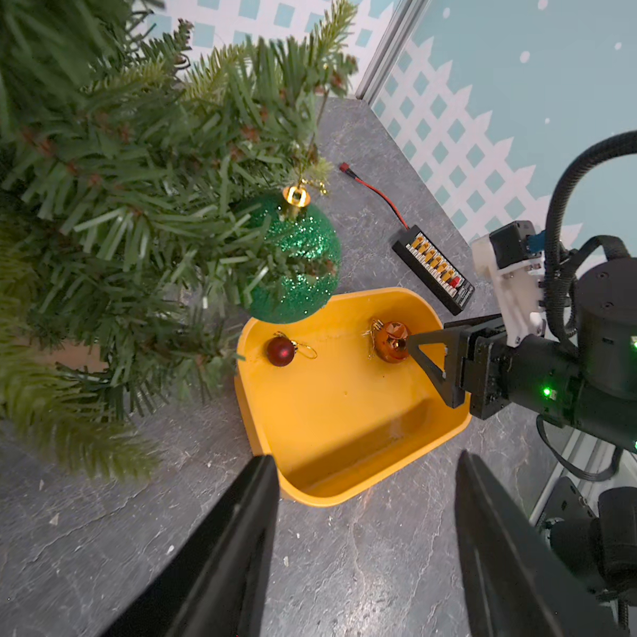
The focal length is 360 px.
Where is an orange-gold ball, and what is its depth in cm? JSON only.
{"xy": [390, 342], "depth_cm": 42.3}
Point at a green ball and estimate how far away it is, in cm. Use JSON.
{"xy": [294, 259], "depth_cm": 12.2}
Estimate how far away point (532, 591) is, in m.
0.054
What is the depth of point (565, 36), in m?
0.537
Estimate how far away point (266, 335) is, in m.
0.354
